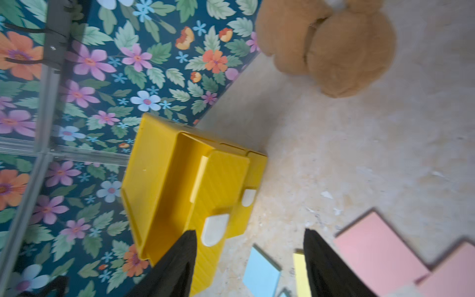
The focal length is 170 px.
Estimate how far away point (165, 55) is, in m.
0.475
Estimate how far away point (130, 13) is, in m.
0.383
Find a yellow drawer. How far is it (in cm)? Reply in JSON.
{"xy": [154, 180], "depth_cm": 26.5}
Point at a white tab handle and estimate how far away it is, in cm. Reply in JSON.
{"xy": [214, 228], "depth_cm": 20.6}
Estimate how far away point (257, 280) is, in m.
0.346
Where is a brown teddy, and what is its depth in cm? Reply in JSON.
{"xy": [328, 45], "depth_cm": 23.5}
